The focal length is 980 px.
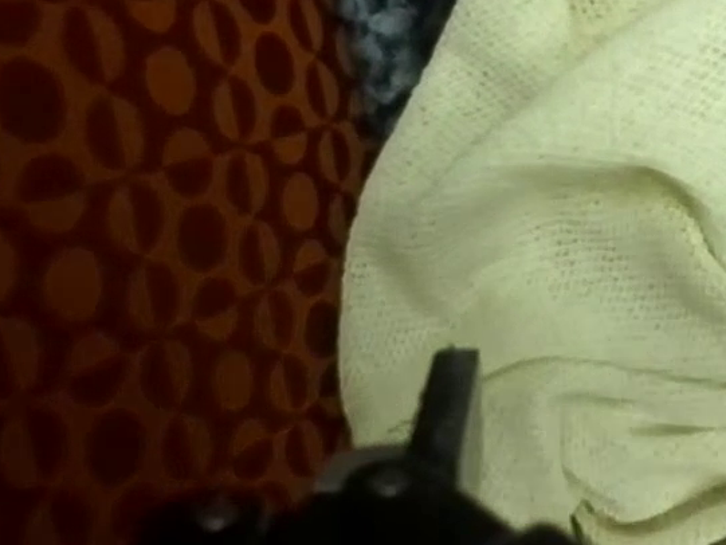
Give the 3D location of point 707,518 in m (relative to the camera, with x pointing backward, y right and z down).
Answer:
(-0.213, 0.077, 0.056)

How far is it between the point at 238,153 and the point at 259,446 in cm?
6.0

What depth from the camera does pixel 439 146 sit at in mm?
209

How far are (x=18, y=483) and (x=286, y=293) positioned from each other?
0.232 feet

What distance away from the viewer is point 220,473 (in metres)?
0.202

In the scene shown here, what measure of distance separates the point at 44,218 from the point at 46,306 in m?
0.014

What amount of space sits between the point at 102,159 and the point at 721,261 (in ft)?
0.381

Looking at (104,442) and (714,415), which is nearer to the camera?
(104,442)

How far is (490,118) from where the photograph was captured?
20.3cm

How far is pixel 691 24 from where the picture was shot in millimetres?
180

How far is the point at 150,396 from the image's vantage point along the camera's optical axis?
0.610 ft

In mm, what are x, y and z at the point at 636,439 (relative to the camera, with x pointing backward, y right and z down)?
(-205, 58, 36)

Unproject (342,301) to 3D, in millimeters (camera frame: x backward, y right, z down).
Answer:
(-228, -4, 7)

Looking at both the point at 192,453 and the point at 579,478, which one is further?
the point at 579,478

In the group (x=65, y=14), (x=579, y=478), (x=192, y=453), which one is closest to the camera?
(x=65, y=14)

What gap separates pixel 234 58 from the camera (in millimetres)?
201

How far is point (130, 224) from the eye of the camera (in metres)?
0.180

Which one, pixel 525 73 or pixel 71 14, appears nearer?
pixel 71 14

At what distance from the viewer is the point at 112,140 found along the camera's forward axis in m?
0.176

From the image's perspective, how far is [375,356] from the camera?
221 mm

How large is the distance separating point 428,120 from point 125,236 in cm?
6.7

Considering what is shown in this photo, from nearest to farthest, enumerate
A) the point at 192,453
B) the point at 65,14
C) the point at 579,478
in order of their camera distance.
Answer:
the point at 65,14 → the point at 192,453 → the point at 579,478

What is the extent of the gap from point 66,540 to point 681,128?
0.420 ft
